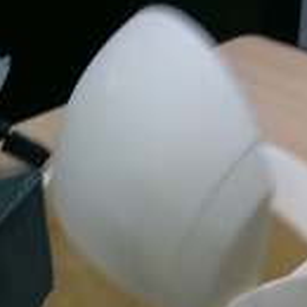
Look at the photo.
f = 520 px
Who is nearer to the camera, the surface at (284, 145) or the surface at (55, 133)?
the surface at (284, 145)

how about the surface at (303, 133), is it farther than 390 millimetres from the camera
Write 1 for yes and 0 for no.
1

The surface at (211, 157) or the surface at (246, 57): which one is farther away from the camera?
the surface at (246, 57)

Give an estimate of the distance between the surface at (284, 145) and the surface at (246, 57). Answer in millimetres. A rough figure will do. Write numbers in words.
two hundred seventeen millimetres

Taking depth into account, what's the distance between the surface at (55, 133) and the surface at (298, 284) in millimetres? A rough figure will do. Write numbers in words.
four hundred fifty-five millimetres

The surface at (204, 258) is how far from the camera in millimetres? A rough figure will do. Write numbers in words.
one hundred fourteen millimetres

